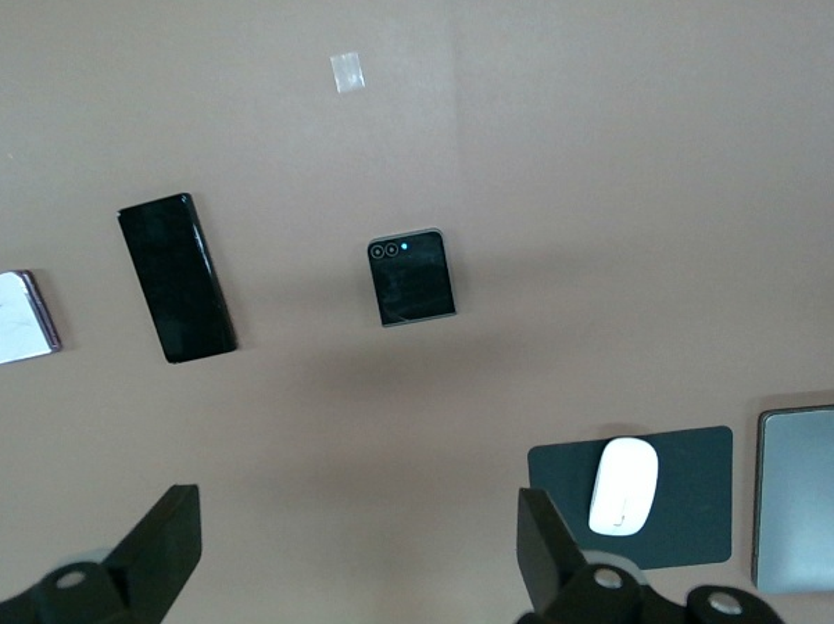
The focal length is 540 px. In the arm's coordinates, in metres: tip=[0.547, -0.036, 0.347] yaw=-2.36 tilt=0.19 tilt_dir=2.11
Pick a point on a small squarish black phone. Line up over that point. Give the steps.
Small squarish black phone: at (410, 279)
Spot straight below the gripper: (399, 263)
Offset right in the picture ≈ 0.009 m
Offset up in the picture ≈ -0.015 m
Picture right, in the arm's axes = (cos(yaw), sin(yaw)) = (cos(-2.36), sin(-2.36)) = (-0.710, -0.704)
Picture up, in the arm's axes = (-sin(yaw), cos(yaw)) = (0.704, -0.710)
Move = offset right · picture right + offset up · picture up = 0.009 · (-0.710, -0.704) + (-0.015) · (0.704, -0.710) = (-0.017, 0.004) m
New position = tip + move = (0.547, -0.036) + (-0.017, 0.004) = (0.530, -0.032) m
Length of the move = √((-0.017)² + 0.004²) = 0.017 m
Lined up to begin with (within 0.02 m)? 0.017 < 0.02, so yes
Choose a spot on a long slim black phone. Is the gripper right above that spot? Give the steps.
Long slim black phone: at (176, 276)
Spot straight below the gripper: (399, 263)
Offset right in the picture ≈ -0.211 m
Offset up in the picture ≈ -0.010 m
Picture right, in the arm's axes = (cos(yaw), sin(yaw)) = (cos(-2.36), sin(-2.36)) = (-0.710, -0.704)
Picture up, in the arm's axes = (-sin(yaw), cos(yaw)) = (0.704, -0.710)
Move = offset right · picture right + offset up · picture up = -0.211 · (-0.710, -0.704) + (-0.010) · (0.704, -0.710) = (0.143, 0.156) m
New position = tip + move = (0.547, -0.036) + (0.143, 0.156) = (0.690, 0.120) m
Length of the move = √(0.143² + 0.156²) = 0.212 m
Lined up (within 0.02 m)? 0.212 ≥ 0.02, so no
